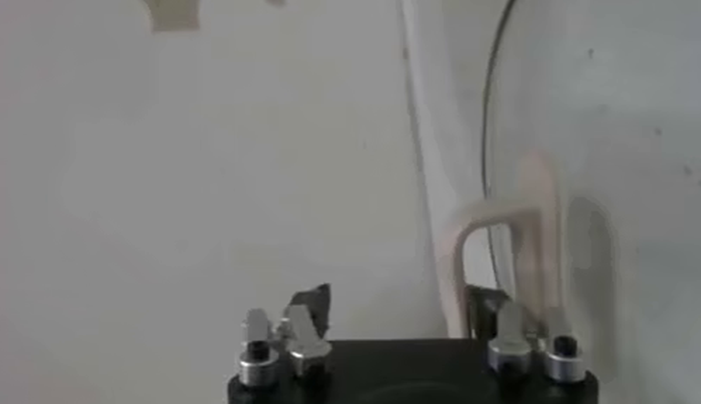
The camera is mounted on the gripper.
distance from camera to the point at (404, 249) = 0.64 meters
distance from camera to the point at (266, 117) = 0.58 meters
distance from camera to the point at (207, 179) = 0.60 meters
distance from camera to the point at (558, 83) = 0.20 meters
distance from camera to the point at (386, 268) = 0.64 meters
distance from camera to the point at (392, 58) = 0.57 meters
